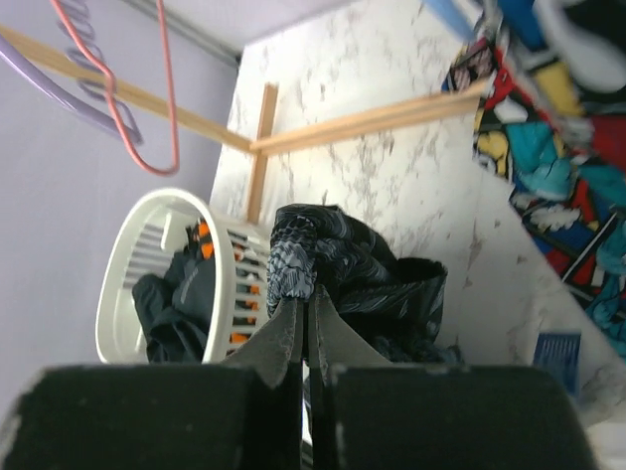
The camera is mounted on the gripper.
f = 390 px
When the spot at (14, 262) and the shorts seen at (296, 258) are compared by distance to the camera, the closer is the shorts seen at (296, 258).
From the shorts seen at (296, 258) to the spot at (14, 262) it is 29 inches.
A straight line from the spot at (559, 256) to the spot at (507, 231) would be 2 inches long.
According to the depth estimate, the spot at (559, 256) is 15 inches from the camera.
